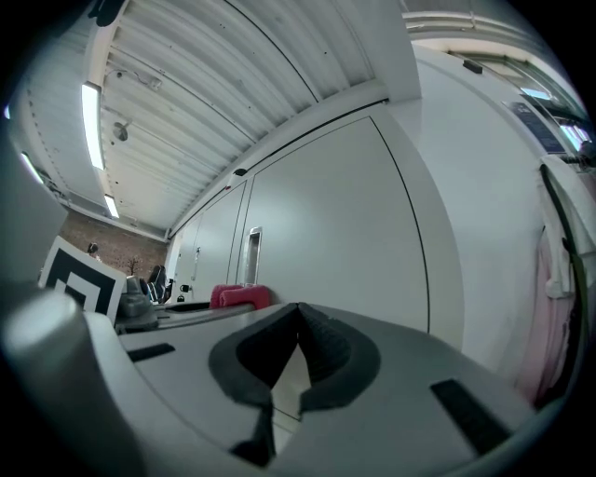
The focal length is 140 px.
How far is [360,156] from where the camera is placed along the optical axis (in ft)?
0.522

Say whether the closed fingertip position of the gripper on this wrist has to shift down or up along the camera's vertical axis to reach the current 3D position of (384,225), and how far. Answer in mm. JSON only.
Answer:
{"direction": "up", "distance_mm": 63}

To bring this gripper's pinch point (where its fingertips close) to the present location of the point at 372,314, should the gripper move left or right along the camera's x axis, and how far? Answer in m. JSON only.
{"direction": "right", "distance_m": 0.074}

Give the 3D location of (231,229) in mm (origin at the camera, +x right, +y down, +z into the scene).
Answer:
(-144, -15, 291)

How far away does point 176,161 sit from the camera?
132.9 centimetres

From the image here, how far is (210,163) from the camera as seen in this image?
4.743 feet

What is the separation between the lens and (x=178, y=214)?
8.548ft

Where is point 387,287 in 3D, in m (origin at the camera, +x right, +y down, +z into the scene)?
(0.079, 0.045, 0.107)

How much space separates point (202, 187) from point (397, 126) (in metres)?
2.413

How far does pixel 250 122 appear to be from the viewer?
1.036m

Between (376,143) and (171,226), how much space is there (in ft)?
15.691

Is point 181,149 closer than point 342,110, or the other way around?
point 342,110

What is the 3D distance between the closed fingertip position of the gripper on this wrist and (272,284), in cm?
8.1

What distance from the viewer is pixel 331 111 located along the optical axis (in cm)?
80.7

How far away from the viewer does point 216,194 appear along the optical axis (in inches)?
66.81

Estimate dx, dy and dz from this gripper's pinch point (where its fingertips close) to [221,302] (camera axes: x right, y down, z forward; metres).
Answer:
(-0.075, 0.018, 0.026)

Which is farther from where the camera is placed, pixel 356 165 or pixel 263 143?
pixel 263 143

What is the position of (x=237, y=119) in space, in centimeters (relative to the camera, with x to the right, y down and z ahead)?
(-54.1, -104.8, 99.0)

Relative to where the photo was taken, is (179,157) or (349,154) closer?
(349,154)

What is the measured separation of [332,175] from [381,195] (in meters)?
0.071

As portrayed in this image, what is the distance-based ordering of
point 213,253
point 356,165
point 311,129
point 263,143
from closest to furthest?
1. point 356,165
2. point 213,253
3. point 311,129
4. point 263,143

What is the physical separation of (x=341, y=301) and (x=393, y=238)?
3.06 inches

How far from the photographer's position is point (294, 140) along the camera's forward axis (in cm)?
106.4

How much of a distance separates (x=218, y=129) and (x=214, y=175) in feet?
2.370

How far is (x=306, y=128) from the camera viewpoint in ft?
3.108

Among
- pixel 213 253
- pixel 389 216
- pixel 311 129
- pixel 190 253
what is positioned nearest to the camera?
pixel 389 216

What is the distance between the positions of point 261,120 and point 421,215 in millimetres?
1434
